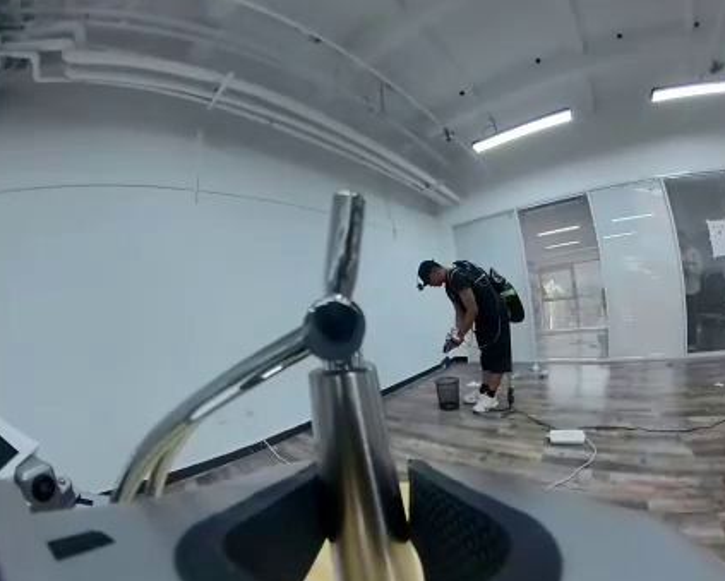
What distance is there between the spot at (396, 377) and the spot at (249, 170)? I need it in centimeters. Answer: 284.1 centimeters
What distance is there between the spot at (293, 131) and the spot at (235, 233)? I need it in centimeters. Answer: 113.1 centimeters
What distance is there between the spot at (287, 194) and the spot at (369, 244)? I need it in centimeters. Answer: 116.6 centimeters
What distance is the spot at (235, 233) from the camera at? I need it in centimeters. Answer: 209.6 centimeters
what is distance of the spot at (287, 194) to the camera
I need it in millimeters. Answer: 2530 millimeters
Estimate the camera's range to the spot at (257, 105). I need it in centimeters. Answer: 191.2 centimeters
